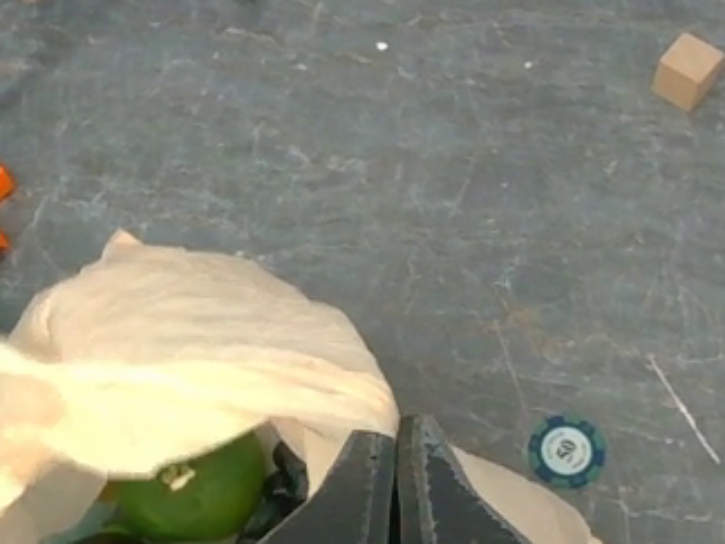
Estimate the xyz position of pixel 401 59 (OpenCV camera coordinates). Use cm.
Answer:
(2.7, -14.0, 64.8)

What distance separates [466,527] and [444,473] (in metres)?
0.02

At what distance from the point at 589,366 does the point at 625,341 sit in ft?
0.09

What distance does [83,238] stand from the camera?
59.4 centimetres

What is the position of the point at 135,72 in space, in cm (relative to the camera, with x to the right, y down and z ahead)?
(-15.0, -13.1, 65.7)

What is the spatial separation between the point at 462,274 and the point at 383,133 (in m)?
0.11

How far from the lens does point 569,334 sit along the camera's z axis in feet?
1.77

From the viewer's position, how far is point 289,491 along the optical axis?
0.46 m

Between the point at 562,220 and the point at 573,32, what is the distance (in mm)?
149

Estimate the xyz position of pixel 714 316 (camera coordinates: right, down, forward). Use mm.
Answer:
(201, 26, 541)

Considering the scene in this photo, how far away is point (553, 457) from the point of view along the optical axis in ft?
1.66

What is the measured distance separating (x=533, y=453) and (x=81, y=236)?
0.30 m

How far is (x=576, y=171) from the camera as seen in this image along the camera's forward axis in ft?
1.95

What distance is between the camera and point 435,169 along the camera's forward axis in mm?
603

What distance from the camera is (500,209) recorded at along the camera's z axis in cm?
58.5

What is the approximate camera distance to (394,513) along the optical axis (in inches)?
4.12

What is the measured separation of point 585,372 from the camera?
529 millimetres
